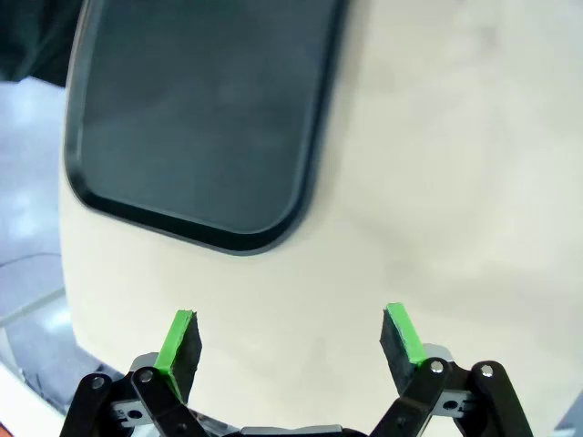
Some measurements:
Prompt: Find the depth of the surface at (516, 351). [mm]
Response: 212 mm.

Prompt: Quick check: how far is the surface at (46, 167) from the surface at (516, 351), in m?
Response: Looks like 2.089 m.

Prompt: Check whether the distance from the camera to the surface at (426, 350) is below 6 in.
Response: yes

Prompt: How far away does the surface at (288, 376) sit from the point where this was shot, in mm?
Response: Looks like 273 mm.

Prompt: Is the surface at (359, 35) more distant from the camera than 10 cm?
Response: yes

